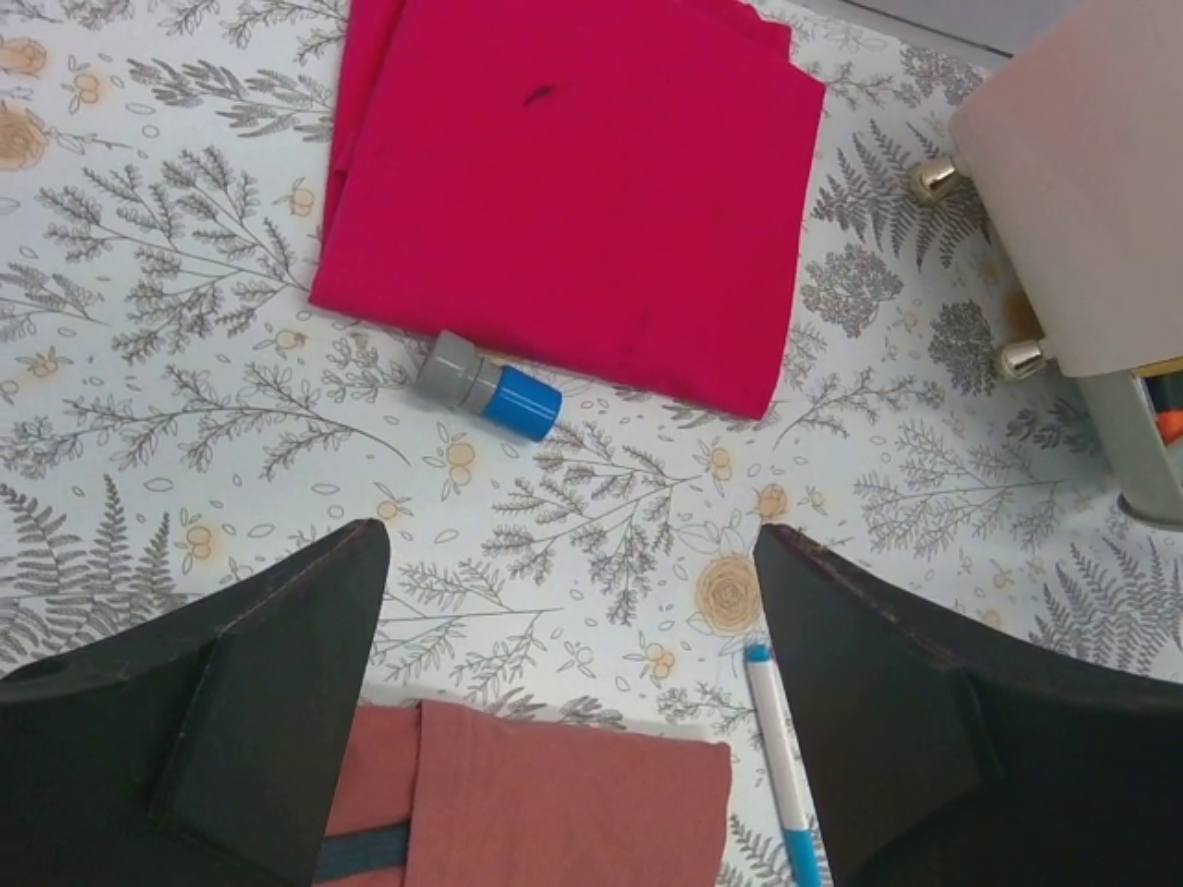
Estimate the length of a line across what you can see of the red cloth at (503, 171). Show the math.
True span ≈ 25.2 cm
Edge pixels: (334, 145), (802, 217)
Span in the image = √((802 − 334)² + (217 − 145)²) = 474 px
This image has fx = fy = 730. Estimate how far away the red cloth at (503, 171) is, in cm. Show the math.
Depth = focal length × true span / span in the image = 730 × 25.2 / 474 = 38.8 cm
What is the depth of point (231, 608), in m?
0.096
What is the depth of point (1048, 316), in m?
0.406
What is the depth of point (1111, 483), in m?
0.479
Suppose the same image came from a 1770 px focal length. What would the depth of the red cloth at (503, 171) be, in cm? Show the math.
Depth = focal length × true span / span in the image = 1770 × 25.2 / 474 = 94.1 cm
